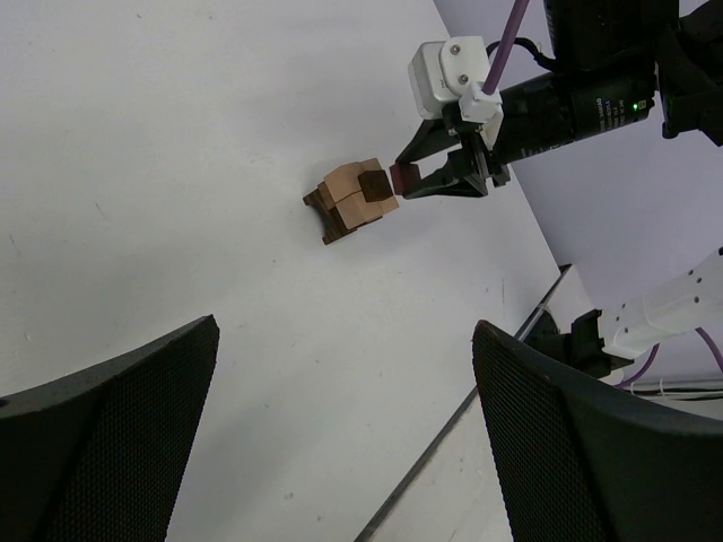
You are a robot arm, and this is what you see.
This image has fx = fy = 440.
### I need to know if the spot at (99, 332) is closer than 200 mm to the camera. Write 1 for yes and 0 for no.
0

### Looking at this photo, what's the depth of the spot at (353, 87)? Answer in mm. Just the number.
606

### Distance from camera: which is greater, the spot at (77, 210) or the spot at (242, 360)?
spot at (242, 360)

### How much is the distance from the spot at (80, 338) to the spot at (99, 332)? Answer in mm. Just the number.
13

